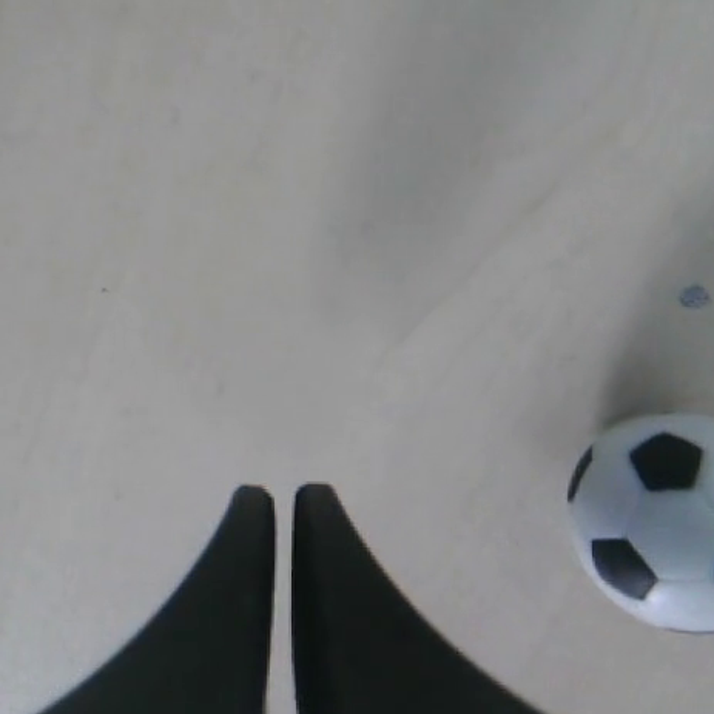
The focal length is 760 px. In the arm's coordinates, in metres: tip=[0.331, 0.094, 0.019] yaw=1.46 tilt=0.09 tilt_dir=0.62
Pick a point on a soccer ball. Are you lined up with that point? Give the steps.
Soccer ball: at (680, 523)
Going straight down, the gripper lands at: (282, 461)
Gap right in the image ≈ 0.055 m
Gap up in the image ≈ 0.010 m, after correcting for the viewing angle (in raw pixels, the point is below the landing spot)
Image right, in the arm's axes = (cos(yaw), sin(yaw)) = (cos(1.46), sin(1.46)) = (0.111, 0.994)
Image up, in the arm's axes = (-sin(yaw), cos(yaw)) = (-0.994, 0.111)
Move = gap right * image right + gap up * image up = 0.055 * (0.111, 0.994) + 0.010 * (-0.994, 0.111) = (-0.004, 0.056) m
Target = tip + move = (0.331, 0.094) + (-0.004, 0.056) = (0.327, 0.150) m
Distance to move = sqrt((-0.004)^2 + 0.056^2) = 0.056 m
Lined up (within 0.02 m)? 0.056 >= 0.02, so no
